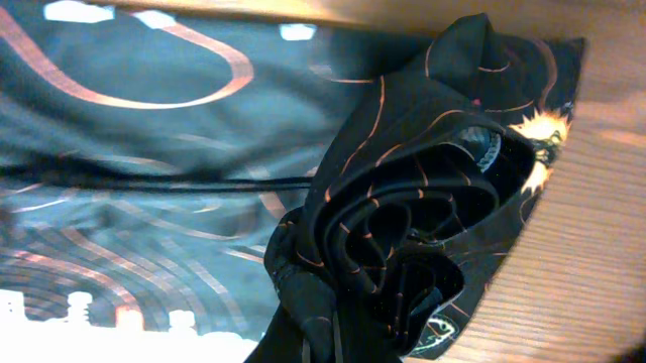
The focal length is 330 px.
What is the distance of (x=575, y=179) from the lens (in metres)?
0.166

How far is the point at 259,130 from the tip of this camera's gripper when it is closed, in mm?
91

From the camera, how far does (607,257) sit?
186 millimetres

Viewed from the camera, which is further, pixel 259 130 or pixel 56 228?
pixel 56 228

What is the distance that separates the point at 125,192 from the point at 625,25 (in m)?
0.243

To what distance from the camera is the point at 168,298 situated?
199 mm

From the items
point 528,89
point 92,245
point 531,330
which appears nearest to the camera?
point 528,89

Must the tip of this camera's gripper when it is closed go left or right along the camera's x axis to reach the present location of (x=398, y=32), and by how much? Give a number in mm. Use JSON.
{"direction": "right", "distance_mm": 34}

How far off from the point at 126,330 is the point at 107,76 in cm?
15.9

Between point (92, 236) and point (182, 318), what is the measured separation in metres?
0.073

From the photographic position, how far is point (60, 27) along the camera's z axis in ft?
0.455

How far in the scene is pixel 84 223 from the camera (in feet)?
0.581

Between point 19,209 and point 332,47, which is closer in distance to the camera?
point 332,47

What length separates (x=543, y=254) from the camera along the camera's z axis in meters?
0.185

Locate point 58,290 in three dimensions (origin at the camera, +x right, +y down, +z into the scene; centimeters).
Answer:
(-15.8, 6.7, 19.6)

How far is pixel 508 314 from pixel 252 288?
0.159 m

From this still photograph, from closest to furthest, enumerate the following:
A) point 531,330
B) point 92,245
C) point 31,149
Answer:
point 31,149 → point 92,245 → point 531,330

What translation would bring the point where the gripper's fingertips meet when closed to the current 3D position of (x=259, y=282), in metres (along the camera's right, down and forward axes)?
(-0.035, 0.026, 0.098)

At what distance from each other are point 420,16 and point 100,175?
17.2 centimetres

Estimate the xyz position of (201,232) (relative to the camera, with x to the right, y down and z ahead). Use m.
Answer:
(-0.065, 0.029, 0.180)

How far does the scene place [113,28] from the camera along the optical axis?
0.139 meters

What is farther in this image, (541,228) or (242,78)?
(541,228)

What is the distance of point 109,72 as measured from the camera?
14.6 cm

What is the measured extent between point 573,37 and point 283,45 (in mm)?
125

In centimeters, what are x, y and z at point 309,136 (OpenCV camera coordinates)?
(-0.5, -2.1, 15.9)

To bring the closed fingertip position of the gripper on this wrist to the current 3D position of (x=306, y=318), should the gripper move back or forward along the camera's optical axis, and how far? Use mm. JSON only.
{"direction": "back", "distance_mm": 24}

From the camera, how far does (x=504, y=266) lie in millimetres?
188
